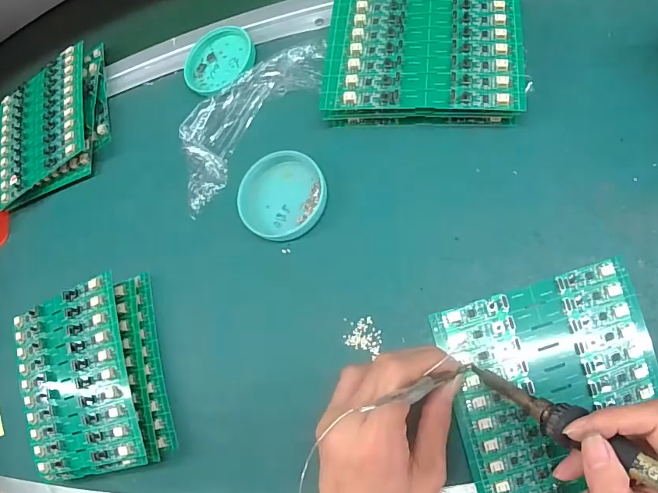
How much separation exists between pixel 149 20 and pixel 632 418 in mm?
537

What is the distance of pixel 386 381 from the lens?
22.7cm

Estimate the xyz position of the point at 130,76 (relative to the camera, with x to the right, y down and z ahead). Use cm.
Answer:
(-20.4, -16.9, 43.2)

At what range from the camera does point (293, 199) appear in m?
0.347

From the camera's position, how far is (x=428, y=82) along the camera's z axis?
1.024 feet

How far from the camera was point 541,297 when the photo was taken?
0.282 meters

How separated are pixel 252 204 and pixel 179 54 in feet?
0.611

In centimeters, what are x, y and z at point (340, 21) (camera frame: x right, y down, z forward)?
(0.4, -17.3, 34.2)

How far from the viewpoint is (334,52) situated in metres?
0.338

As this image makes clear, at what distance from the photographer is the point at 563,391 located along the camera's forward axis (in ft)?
0.857

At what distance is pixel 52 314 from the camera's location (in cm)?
35.2

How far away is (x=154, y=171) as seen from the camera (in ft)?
1.295

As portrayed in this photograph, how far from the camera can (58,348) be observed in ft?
1.121

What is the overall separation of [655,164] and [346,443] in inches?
10.97

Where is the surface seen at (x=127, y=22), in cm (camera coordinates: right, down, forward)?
(-23.3, -24.6, 46.2)
